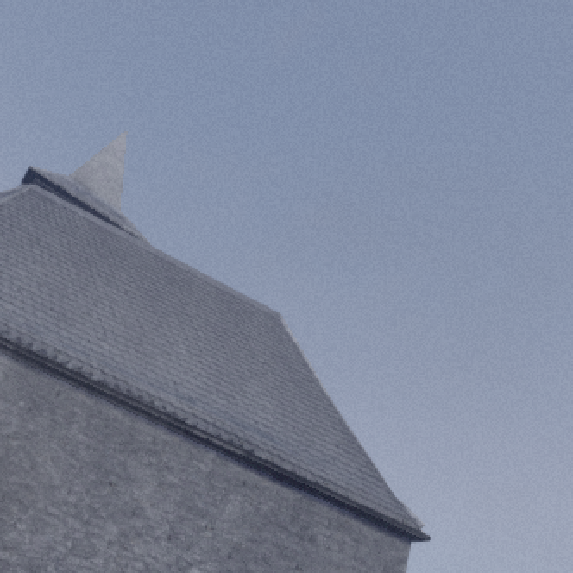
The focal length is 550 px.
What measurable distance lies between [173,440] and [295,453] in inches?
89.7

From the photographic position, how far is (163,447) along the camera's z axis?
26.9ft

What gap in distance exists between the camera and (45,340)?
807 cm

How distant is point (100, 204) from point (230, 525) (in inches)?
525

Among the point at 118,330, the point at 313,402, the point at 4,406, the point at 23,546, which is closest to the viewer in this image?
the point at 23,546

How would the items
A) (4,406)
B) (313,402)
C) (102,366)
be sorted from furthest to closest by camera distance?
(313,402)
(102,366)
(4,406)

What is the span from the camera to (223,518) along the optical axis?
26.9 ft

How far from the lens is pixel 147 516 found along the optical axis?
25.2ft

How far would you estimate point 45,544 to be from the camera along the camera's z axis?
22.6 feet

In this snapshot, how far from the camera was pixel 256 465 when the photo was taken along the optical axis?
8666 mm

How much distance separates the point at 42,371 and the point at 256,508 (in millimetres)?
3969

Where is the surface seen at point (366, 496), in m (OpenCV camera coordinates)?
(1.32, 3.64, 9.53)

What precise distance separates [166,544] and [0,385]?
338 cm

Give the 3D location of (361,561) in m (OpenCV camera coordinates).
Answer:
(1.19, 4.55, 8.98)

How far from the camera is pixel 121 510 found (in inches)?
297

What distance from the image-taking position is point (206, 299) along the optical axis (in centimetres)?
1253

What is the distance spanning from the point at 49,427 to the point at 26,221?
515 cm

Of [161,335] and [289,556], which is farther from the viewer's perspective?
[161,335]

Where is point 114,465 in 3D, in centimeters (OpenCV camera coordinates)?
(-259, 267, 776)

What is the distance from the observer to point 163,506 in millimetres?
7848

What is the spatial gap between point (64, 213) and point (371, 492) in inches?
343

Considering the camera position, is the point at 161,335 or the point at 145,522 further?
the point at 161,335
